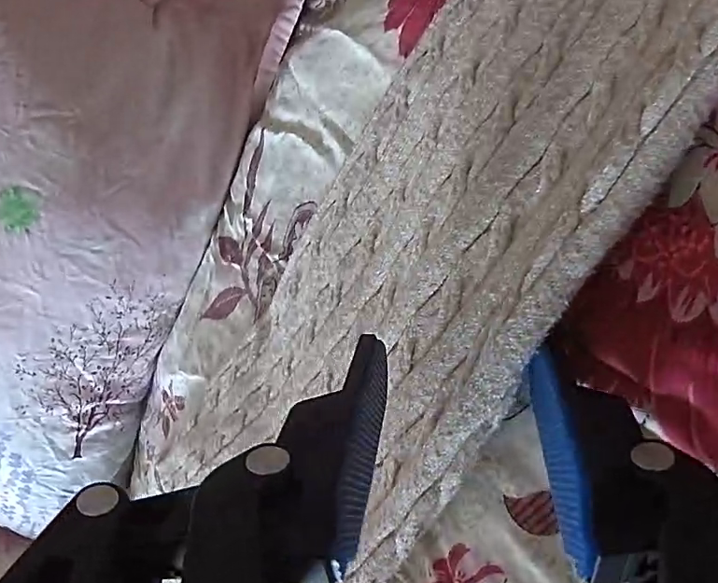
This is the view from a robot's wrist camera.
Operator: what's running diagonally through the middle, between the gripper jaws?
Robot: a beige cable-knit garment piece, looks like a sleeve
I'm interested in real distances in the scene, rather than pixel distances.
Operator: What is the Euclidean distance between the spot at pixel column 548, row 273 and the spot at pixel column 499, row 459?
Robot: 4.7 cm.
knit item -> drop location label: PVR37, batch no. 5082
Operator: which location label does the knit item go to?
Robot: PVR37
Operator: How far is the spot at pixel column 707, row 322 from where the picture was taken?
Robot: 9.2 cm.
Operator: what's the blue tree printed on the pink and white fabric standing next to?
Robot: the printed tree is dark purplish, not blue; a green splotch is above it
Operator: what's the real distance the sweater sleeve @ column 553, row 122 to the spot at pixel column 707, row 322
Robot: 5.6 cm.
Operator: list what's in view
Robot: A beige cable-knit piece, a pink and white fabric with a tree print, cream and red floral fabric, and the black and blue gripper jaws.
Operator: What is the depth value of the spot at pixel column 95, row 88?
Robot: 24.3 cm.
